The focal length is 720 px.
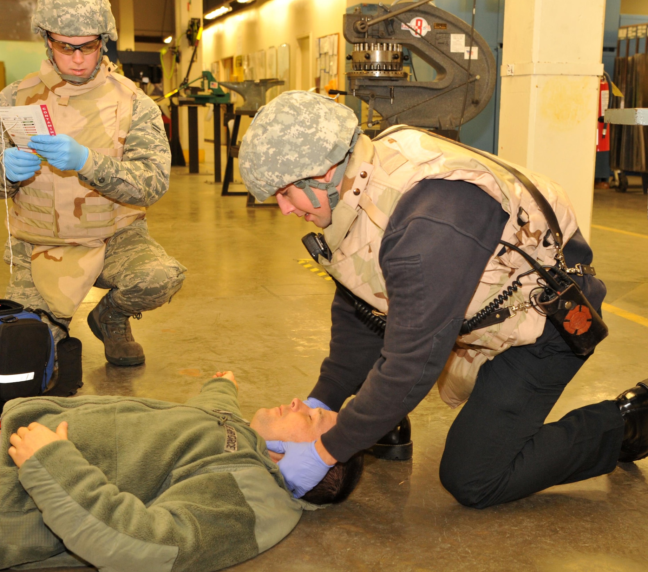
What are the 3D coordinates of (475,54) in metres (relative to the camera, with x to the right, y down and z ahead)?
(1.04, -1.58, 4.95)

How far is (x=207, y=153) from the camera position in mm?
16655

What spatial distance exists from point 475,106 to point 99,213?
299 cm

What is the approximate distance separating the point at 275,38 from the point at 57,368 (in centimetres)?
1434

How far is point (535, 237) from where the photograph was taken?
1.80 metres

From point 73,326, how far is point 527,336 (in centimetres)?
263

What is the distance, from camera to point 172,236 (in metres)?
6.36

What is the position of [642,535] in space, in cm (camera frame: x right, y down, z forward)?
(83, 65, 188)

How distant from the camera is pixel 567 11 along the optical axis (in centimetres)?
462

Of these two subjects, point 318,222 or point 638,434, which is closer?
point 318,222

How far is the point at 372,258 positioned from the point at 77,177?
5.24ft

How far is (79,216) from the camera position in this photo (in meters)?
2.89

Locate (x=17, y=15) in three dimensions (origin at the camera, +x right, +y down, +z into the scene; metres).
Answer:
(-11.43, -10.07, 26.75)

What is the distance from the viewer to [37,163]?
265 centimetres

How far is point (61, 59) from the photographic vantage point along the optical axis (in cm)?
279

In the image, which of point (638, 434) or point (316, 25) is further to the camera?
point (316, 25)

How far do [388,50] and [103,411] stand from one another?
3632 mm

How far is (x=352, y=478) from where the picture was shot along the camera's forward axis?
6.39 feet

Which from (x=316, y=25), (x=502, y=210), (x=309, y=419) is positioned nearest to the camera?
(x=502, y=210)

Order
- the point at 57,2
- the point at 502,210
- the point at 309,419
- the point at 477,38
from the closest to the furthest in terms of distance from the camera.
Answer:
the point at 502,210
the point at 309,419
the point at 57,2
the point at 477,38

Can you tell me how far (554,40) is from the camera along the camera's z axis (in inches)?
183

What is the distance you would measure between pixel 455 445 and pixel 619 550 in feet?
1.58

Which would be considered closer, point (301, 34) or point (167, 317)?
point (167, 317)
